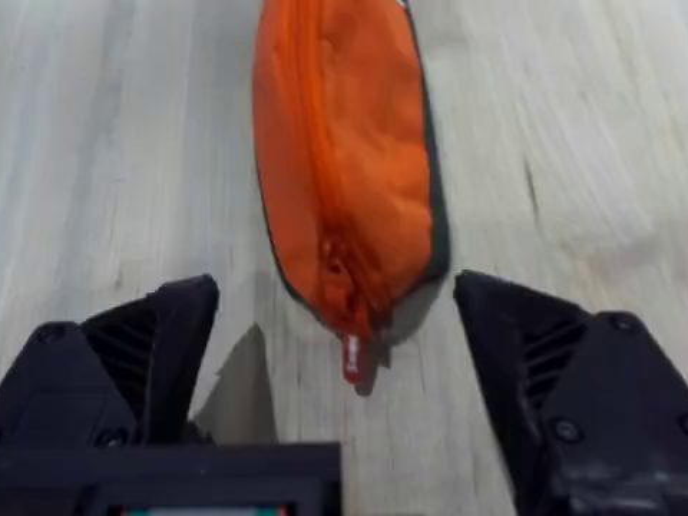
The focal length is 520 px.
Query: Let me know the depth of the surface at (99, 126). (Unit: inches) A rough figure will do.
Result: 13 inches
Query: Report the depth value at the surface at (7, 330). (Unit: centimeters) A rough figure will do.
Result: 27 centimeters
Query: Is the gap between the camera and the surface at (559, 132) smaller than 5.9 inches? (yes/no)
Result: no
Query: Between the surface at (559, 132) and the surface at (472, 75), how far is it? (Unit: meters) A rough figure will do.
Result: 0.06 meters
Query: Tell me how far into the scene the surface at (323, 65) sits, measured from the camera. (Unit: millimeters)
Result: 185 millimeters
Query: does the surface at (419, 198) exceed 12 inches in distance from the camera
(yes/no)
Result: no
